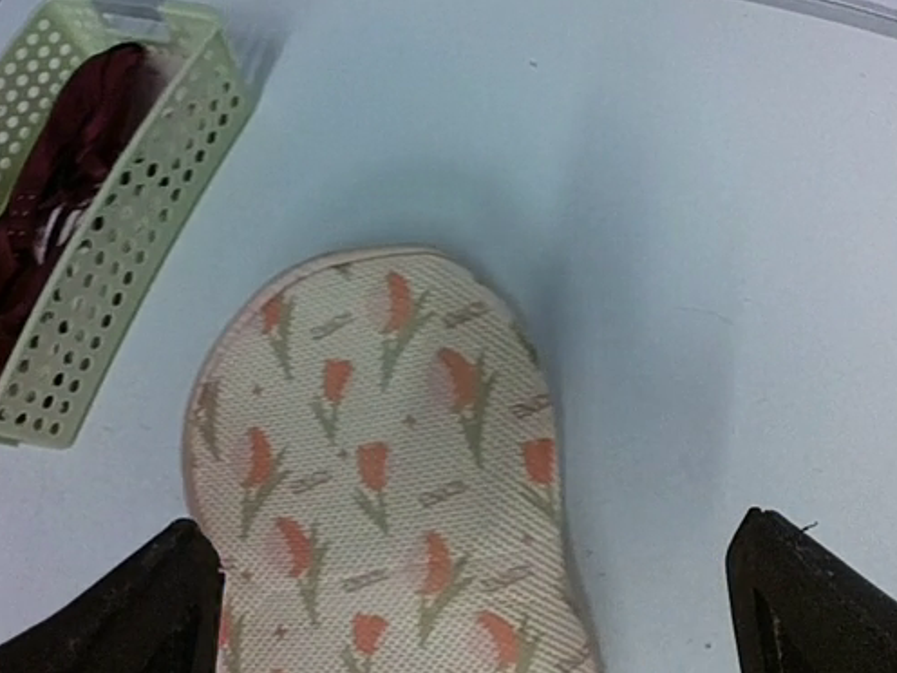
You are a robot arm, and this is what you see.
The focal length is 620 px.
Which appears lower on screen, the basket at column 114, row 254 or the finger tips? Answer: The finger tips are lower in the photo.
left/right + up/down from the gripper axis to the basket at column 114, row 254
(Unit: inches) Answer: Move 8.1 inches left and 2.1 inches down.
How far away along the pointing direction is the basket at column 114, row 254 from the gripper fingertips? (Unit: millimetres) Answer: 220 millimetres along the approach axis.
